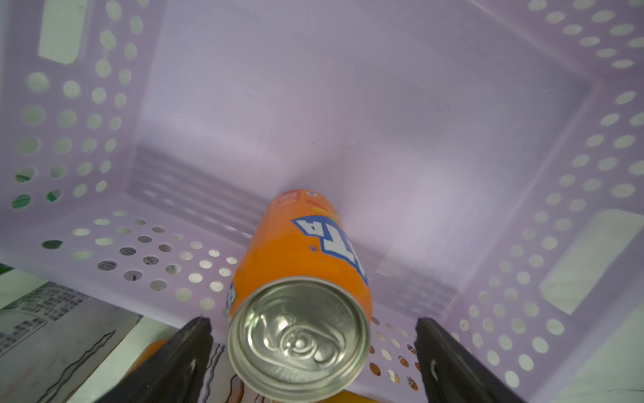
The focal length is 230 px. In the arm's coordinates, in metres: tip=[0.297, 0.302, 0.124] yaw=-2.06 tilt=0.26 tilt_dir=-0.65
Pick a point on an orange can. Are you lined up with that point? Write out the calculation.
Orange can: pixel (298, 305)
Spot straight below the gripper: (314, 330)
Error right in the picture ≈ -0.006 m
Error up in the picture ≈ 0.017 m
Picture right, in the arm's axes = (cos(yaw), sin(yaw)) = (cos(-2.06), sin(-2.06)) = (-0.470, -0.883)
Picture up, in the arm's axes = (-sin(yaw), cos(yaw)) = (0.883, -0.470)
Move = error right × picture right + error up × picture up = -0.006 × (-0.470, -0.883) + 0.017 × (0.883, -0.470) = (0.018, -0.003) m
Target = tip + move = (0.297, 0.302) + (0.018, -0.003) = (0.315, 0.299) m
Distance to move = √(0.018² + (-0.003)²) = 0.018 m
Lined up (within 0.02 m)? 0.018 < 0.02, so yes
